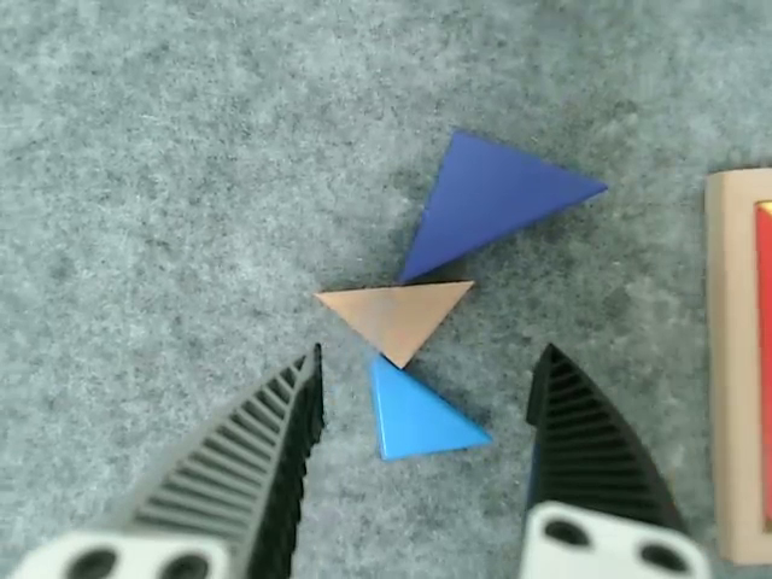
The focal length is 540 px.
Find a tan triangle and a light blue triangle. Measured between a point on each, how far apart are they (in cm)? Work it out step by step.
Tan triangle: pixel (397, 316), depth ≈ 16.2 cm
Light blue triangle: pixel (416, 416), depth ≈ 15.9 cm
Difference in the image plane ≈ 3.0 cm
Depth difference = 16.2 − 15.9 = 0.3 cm
Total distance = √(difference in the image plane² + depth difference²) = √(3.0² + 0.3²) = 3.0 cm
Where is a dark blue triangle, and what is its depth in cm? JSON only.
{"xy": [489, 199], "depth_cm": 15.8}
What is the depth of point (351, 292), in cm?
16.4
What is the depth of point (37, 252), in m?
0.17
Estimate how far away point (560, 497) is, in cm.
8.3
